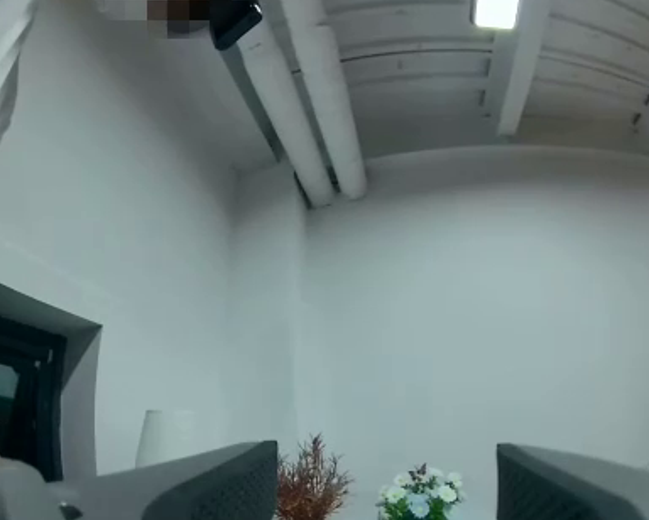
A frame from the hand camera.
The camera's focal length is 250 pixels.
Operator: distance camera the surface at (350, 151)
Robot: It's 137.8 cm away.
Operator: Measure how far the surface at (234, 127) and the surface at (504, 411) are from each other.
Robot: 207.3 cm or so.
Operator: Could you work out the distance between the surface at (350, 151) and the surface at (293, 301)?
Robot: approx 84.5 cm
